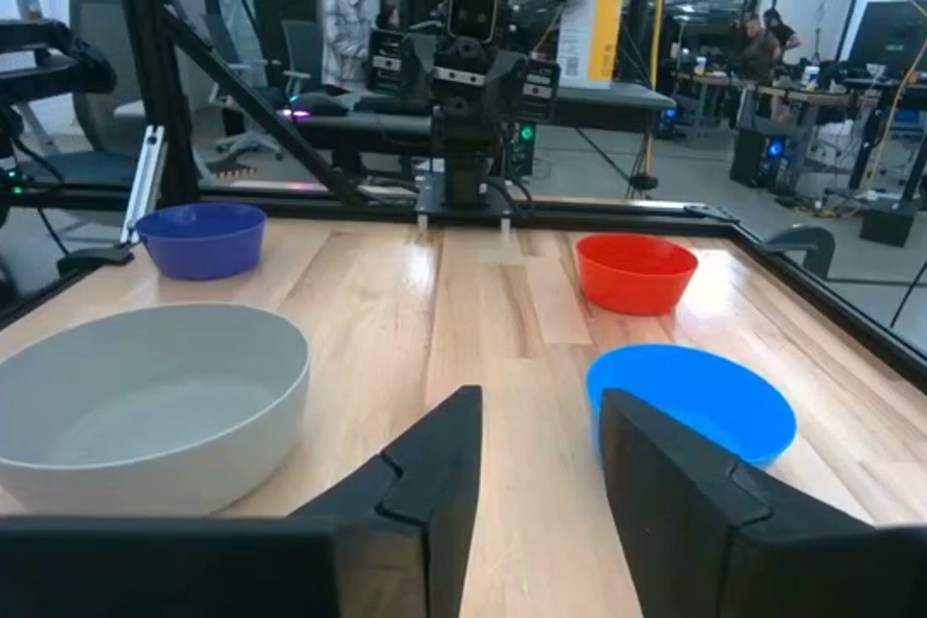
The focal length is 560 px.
**How far would my fingertips travel in a straight line to get to the red bowl @ (648, 280)? No need to be exact.**
16 in

**sideways offset the pale grey bowl @ (133, 419) vs gripper
No need to be exact.**
left by 9 in

**up or down, end-effector frame, gripper line to the pale grey bowl @ (133, 419), how far
No need to be exact.**
down by 5 in

**The pale grey bowl @ (133, 419) — how far ahead of the fingertips along the approach axis? No need to be exact.**
8 in

